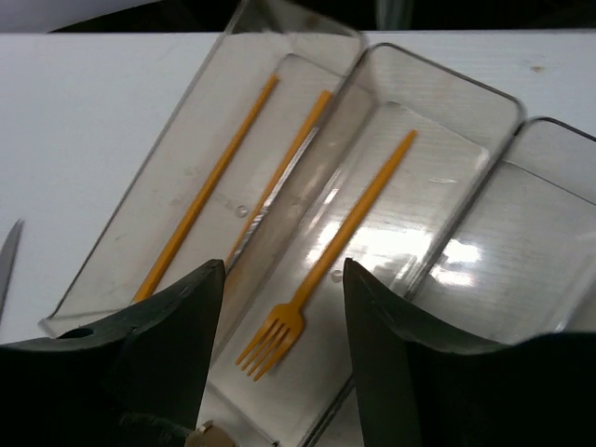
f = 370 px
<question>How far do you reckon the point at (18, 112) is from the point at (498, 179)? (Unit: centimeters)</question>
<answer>39.6</answer>
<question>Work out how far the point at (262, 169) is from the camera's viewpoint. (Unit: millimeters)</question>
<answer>250</answer>
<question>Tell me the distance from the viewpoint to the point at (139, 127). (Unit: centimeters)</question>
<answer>28.6</answer>
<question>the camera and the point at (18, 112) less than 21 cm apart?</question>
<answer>no</answer>
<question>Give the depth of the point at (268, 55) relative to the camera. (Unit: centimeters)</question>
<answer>26.0</answer>
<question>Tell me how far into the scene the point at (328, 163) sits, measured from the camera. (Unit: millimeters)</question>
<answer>236</answer>
